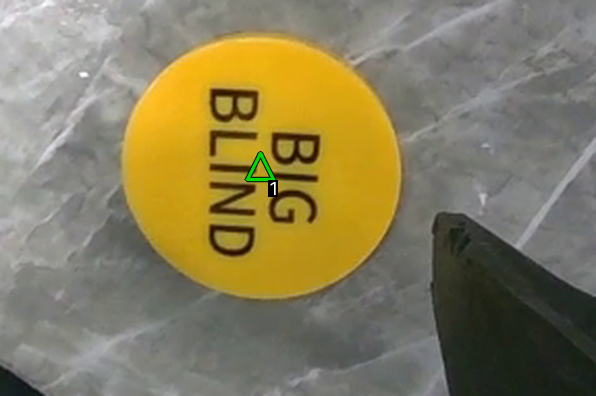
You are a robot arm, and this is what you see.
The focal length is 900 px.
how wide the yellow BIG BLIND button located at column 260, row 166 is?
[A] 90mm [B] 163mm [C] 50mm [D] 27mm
[C]
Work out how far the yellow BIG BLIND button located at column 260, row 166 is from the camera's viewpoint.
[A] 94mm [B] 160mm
[B]
